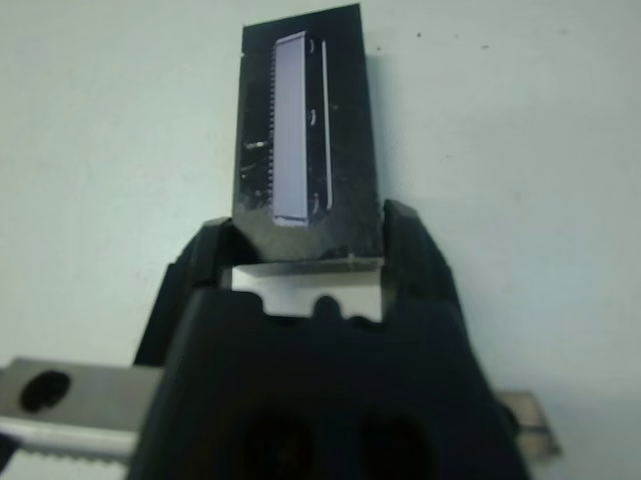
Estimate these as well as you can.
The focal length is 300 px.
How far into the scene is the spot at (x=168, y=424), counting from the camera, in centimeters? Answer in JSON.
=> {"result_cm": 4.0}
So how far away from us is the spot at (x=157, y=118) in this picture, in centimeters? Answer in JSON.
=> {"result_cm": 15.7}
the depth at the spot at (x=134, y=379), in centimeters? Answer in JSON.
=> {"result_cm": 5.2}
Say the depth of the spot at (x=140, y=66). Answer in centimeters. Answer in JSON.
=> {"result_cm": 17.0}
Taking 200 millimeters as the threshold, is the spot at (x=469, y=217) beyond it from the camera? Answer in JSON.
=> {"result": false}
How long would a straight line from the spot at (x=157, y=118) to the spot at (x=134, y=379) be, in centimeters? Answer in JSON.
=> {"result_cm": 14.6}
